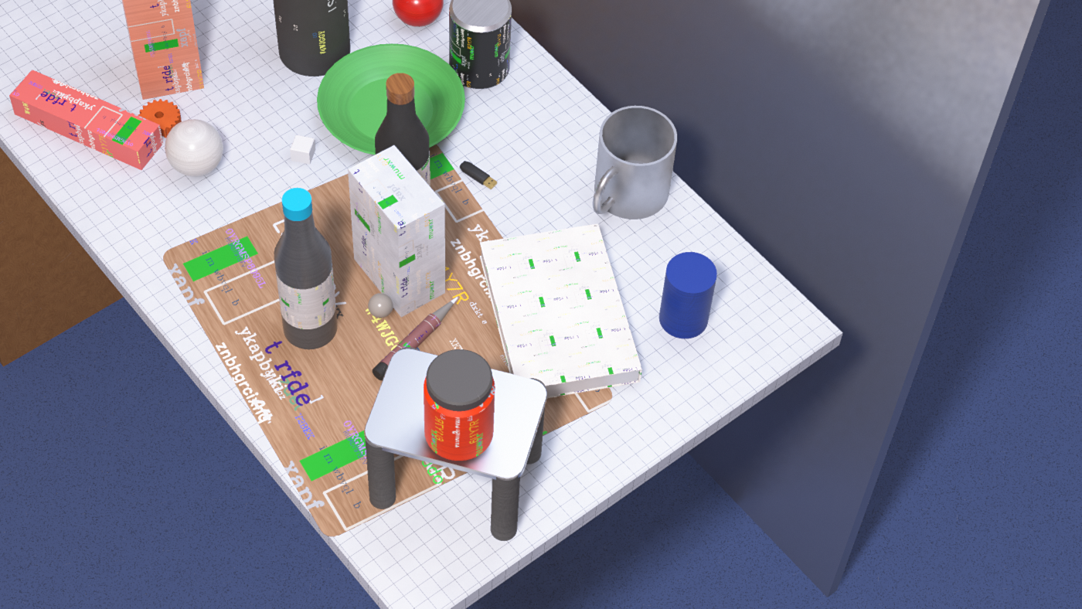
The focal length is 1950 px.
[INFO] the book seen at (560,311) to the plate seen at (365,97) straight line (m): 0.40
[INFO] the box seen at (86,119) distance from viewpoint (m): 2.27
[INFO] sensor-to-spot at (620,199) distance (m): 2.24
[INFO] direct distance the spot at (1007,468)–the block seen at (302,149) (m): 1.36
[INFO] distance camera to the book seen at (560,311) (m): 2.15
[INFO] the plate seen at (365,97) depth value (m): 2.35
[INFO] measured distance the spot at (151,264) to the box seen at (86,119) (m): 0.21
